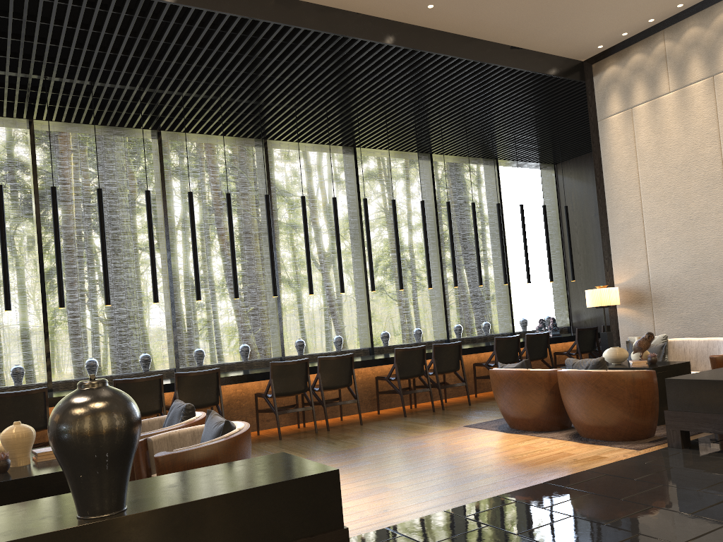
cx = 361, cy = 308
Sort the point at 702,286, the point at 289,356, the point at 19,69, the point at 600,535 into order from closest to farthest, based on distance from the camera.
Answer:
the point at 600,535
the point at 19,69
the point at 702,286
the point at 289,356

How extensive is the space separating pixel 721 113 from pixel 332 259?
18.5 metres

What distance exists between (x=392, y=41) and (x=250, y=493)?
207 inches

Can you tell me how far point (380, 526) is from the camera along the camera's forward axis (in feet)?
11.3

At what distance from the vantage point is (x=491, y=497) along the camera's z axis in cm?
377

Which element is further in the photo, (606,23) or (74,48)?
(606,23)

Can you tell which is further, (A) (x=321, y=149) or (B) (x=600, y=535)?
(A) (x=321, y=149)

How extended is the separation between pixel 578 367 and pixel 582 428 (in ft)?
1.70

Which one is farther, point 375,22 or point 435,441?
point 375,22

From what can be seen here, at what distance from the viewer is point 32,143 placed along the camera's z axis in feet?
24.5

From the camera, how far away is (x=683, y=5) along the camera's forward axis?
6571 mm

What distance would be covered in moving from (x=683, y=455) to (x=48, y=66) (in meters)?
7.03

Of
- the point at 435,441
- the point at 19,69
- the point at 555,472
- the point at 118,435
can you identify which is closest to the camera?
the point at 118,435

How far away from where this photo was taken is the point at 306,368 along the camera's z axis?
6.94 metres

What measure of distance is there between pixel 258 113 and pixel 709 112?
17.0 feet

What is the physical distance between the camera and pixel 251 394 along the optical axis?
24.2 feet

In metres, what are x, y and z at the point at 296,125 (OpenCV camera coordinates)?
(-0.90, -2.52, 8.62)

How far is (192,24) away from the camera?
565 cm

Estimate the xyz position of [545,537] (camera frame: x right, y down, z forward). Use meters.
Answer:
(0.89, 1.11, 3.03)

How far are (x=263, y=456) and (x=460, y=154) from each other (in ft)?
28.5

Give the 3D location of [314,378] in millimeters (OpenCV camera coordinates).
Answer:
(-586, 882, 7807)

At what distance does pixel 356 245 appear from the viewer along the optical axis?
987cm

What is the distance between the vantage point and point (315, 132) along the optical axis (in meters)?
9.03
